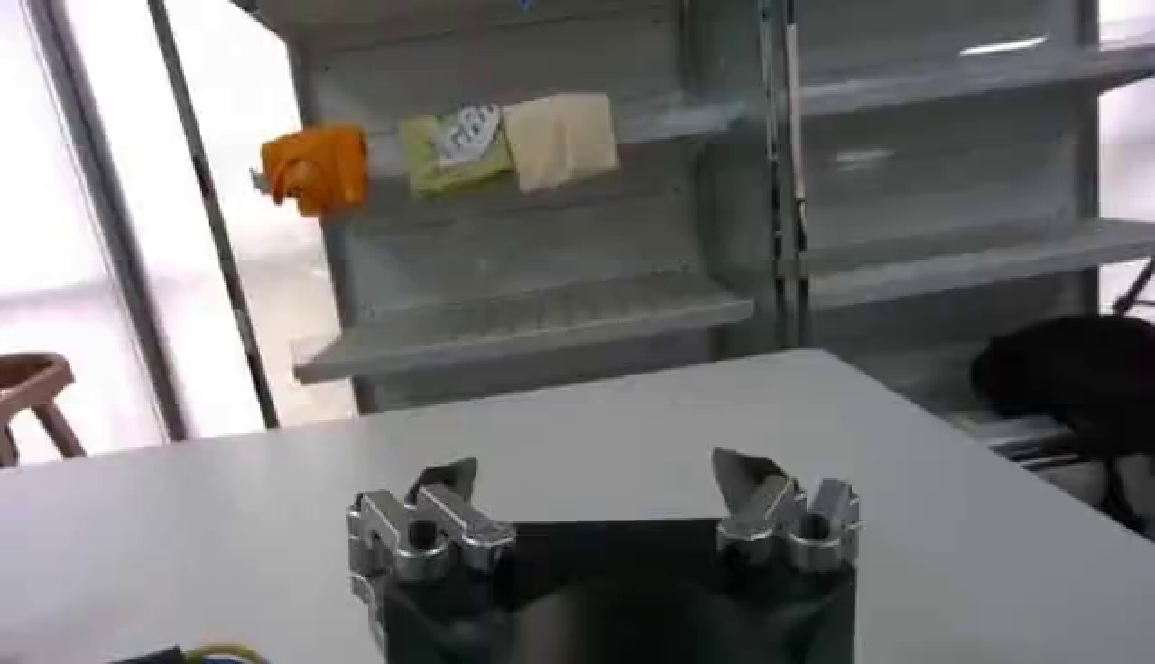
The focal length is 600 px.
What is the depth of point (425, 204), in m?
1.465
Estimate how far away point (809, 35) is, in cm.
140.9
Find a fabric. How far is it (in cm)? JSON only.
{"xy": [314, 159], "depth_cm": 106.6}
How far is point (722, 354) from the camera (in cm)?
151.7
